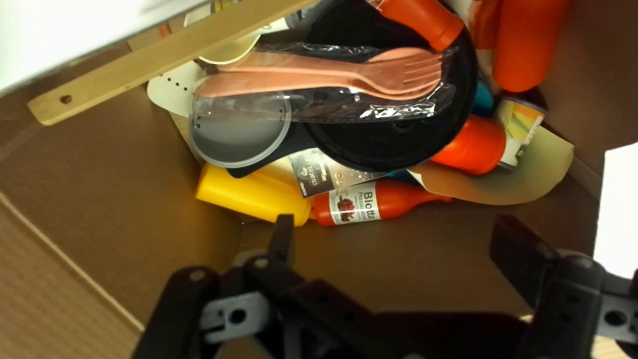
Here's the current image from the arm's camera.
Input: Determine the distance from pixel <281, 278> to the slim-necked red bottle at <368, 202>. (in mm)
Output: 203 millimeters
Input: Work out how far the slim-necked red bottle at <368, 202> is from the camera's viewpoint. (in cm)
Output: 30 centimeters
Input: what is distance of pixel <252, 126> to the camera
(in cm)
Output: 26 centimeters
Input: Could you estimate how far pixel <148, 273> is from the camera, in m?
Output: 0.21 meters
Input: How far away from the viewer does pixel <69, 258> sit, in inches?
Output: 7 inches
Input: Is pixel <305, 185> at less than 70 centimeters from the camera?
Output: yep
